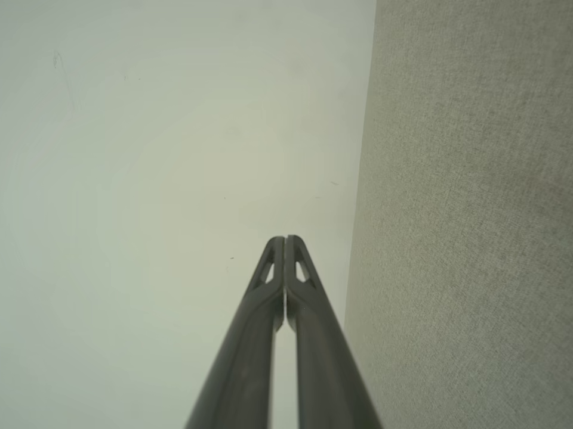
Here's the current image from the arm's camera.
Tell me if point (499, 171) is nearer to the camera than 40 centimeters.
yes
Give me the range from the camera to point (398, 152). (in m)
0.29 meters
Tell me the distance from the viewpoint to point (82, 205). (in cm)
52 centimeters
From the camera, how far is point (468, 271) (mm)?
186 millimeters
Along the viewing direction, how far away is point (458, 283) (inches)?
8 inches
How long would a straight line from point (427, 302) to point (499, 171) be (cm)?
12 centimeters
